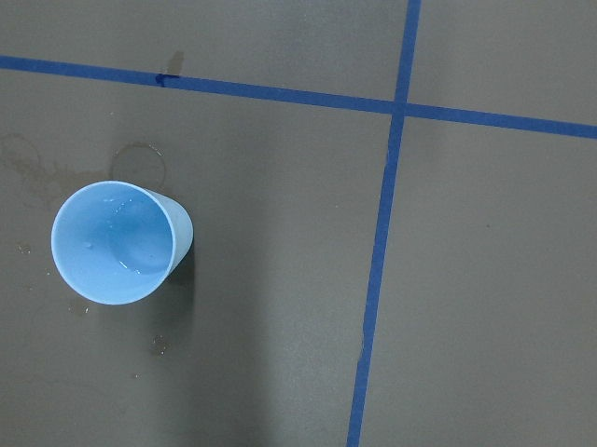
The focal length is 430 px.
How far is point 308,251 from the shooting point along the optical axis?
350 mm

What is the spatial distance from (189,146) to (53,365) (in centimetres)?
21.7

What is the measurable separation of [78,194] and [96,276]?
0.206 feet

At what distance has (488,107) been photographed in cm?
34.0

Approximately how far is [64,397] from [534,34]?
0.483 m

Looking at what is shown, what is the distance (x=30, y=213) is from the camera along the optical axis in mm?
351

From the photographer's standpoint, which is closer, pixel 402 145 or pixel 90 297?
pixel 90 297

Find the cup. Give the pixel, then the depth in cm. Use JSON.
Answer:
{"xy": [119, 242], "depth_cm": 34.3}

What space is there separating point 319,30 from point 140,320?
27.6 cm

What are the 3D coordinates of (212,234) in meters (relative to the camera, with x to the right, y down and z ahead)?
(-0.070, 0.010, 0.350)

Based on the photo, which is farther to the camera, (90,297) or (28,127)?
(28,127)

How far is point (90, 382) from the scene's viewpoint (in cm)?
36.1

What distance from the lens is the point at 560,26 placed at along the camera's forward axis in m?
0.334

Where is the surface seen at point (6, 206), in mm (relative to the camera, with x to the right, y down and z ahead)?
(-239, -13, 351)

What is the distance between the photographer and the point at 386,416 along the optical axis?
36.0cm

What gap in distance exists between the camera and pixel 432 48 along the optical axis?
0.337m

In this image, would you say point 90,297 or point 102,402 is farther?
point 102,402

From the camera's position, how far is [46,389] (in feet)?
1.187
